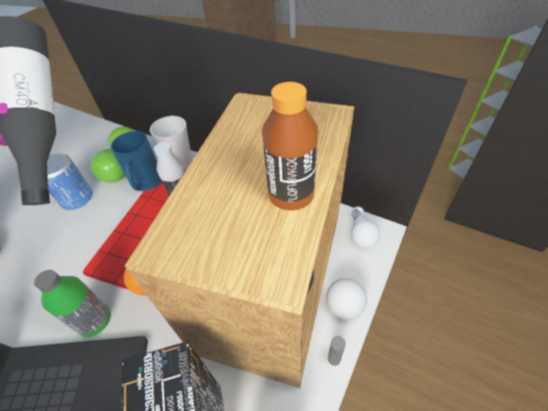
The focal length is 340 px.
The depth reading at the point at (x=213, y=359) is 53.4 cm.
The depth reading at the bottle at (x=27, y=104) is 42.1 cm.
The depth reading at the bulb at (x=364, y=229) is 63.3 cm.
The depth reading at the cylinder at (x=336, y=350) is 47.8 cm.
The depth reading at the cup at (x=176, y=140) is 75.9 cm.
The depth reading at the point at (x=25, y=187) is 42.5 cm.
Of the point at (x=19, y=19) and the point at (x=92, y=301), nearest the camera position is the point at (x=19, y=19).
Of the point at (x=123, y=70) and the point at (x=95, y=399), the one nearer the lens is the point at (x=95, y=399).
